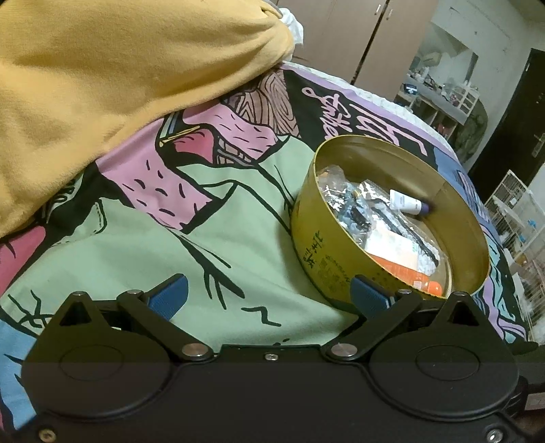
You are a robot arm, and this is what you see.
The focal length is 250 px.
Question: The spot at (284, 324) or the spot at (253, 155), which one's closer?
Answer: the spot at (284, 324)

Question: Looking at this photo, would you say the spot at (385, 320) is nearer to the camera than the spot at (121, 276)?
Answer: yes

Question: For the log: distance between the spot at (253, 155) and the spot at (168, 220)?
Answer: 16.3 centimeters

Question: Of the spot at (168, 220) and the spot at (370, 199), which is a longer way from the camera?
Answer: the spot at (370, 199)

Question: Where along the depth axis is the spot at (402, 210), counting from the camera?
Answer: 37.6 centimeters

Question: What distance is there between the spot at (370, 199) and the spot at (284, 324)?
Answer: 24.3 centimeters

